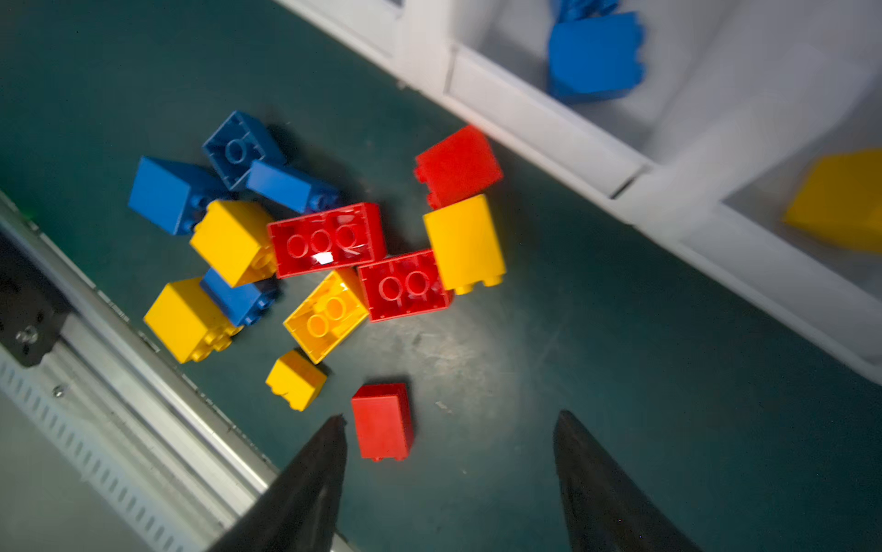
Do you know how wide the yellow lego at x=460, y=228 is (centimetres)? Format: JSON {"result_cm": 3.3}
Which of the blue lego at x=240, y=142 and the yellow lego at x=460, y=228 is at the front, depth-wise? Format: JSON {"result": "yellow lego"}
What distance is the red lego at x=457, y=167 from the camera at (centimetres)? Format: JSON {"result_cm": 17.1}
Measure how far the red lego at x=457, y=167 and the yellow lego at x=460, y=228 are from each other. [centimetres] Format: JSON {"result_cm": 3.5}
